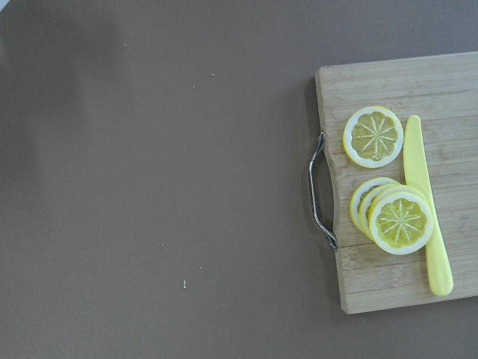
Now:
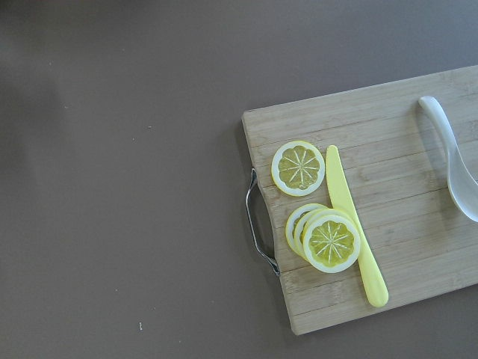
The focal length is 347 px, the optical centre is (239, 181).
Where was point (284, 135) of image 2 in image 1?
[361, 98]
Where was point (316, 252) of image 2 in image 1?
[382, 230]
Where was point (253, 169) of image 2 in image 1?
[322, 133]
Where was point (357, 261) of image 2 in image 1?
[425, 245]
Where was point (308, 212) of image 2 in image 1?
[378, 186]
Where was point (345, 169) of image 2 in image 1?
[425, 143]
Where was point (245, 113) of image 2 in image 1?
[321, 69]
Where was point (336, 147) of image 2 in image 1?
[419, 118]
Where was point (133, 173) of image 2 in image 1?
[191, 123]
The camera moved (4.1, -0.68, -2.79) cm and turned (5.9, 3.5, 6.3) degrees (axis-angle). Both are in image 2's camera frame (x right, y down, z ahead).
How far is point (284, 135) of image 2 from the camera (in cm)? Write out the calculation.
Match in image 1: (361, 98)
Lens distortion: small
Without the rotation = (361, 98) rotated by (-5.9, -3.5, -6.3) degrees = (328, 125)
Disparity in x = 328 - 284 = 44 px
Pixels from centre = 328 - 239 = 89 px
Depth = (focal length * move right - pixels from centre * move ahead) / disparity = (347 * 4.1 - 89 * (-2.79)) / 44 = (1422.7 - (-248.31)) / 44 = 1671.01 / 44 = 38.0 cm
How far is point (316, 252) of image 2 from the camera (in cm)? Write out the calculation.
Match in image 1: (382, 230)
Lens distortion: small
Without the rotation = (382, 230) rotated by (-5.9, -3.5, -6.3) degrees = (366, 251)
Disparity in x = 366 - 316 = 50 px
Pixels from centre = 366 - 239 = 127 px
Depth = (focal length * move right - pixels from centre * move ahead) / disparity = (347 * 4.1 - 127 * (-2.79)) / 50 = (1422.7 - (-354.33)) / 50 = 1777.03 / 50 = 35.5 cm
